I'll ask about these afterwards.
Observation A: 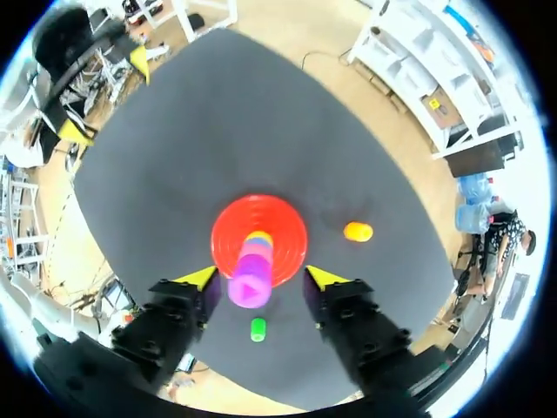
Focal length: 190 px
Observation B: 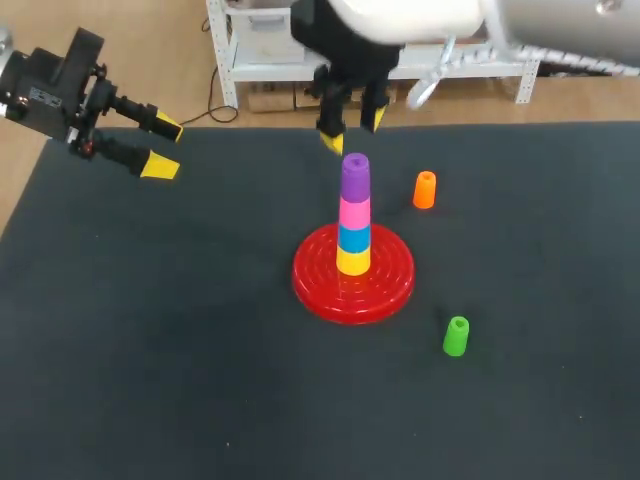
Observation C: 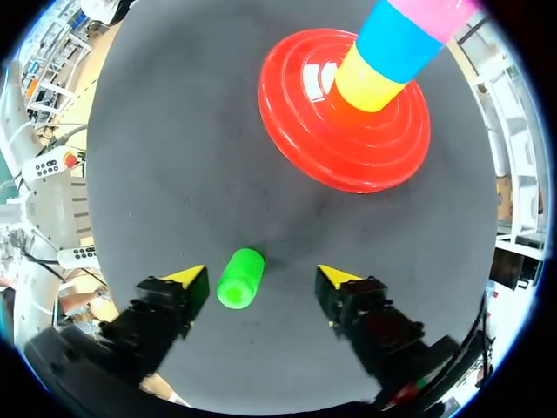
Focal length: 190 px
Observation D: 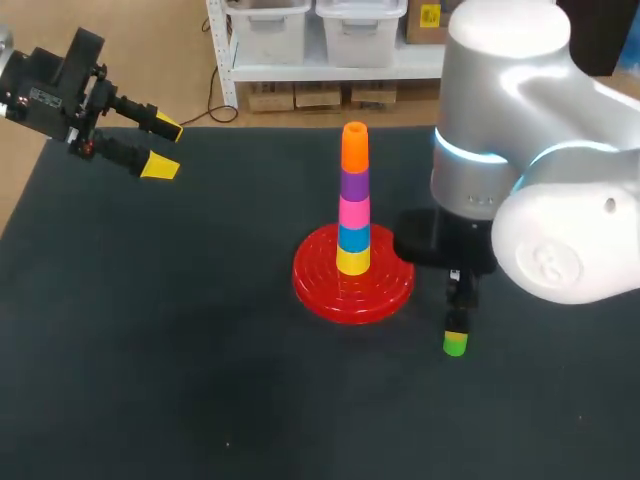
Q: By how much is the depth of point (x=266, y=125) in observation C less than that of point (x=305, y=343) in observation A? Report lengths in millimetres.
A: 190 millimeters
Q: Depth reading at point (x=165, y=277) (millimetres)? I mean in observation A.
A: Roughly 328 millimeters
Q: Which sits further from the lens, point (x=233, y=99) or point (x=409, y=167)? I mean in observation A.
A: Point (x=409, y=167)
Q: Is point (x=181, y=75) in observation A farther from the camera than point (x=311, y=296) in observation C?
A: Yep
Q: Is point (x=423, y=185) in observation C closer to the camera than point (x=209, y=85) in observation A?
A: Yep
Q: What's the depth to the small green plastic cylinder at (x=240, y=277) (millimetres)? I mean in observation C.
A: Roughly 102 millimeters
